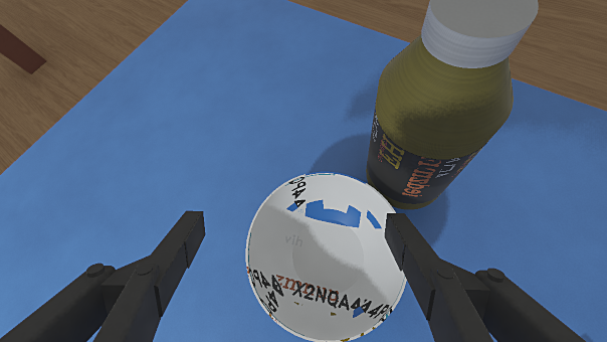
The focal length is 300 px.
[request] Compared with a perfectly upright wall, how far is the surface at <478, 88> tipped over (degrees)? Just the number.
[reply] 27
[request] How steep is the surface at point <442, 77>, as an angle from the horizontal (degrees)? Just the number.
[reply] 63
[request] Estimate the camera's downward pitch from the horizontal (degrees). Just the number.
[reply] 67
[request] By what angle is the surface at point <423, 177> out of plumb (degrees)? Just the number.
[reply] 0
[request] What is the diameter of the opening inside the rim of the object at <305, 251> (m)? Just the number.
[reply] 0.089
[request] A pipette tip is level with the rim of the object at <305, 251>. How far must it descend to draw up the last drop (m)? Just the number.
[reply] 0.036
